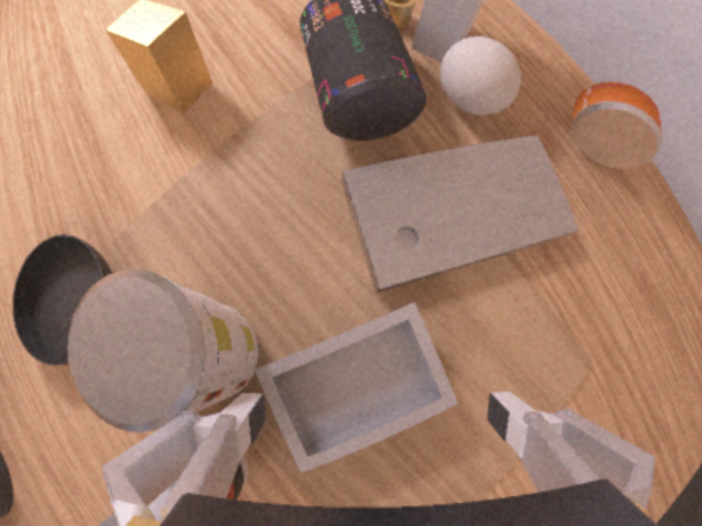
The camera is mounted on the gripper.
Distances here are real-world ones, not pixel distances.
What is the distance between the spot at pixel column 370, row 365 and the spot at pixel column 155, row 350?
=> Around 15 cm.
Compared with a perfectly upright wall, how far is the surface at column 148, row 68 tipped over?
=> Around 0°.
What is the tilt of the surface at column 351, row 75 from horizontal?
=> Around 28°.
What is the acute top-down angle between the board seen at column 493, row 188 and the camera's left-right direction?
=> Around 17°.
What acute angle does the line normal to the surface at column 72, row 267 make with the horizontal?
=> Around 90°.
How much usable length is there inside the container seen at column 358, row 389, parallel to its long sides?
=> Around 9 cm.
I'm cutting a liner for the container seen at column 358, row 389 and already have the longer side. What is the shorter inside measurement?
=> Around 5 cm.
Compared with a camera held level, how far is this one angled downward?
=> Around 77°.
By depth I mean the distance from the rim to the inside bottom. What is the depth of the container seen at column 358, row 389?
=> Around 3 cm.
